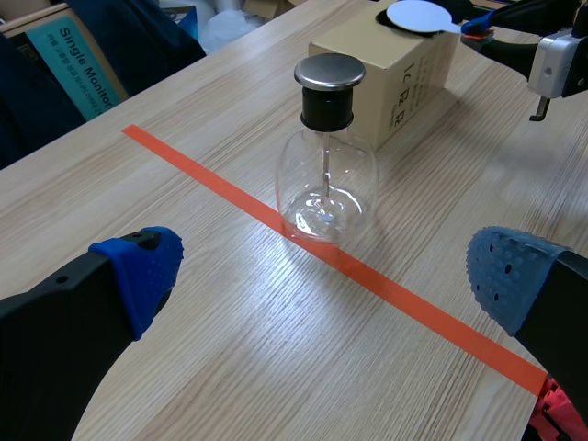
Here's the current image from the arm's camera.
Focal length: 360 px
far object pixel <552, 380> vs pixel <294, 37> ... Pixel <294, 37>
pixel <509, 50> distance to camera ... 31.4 cm
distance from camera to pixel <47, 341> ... 6.6 cm
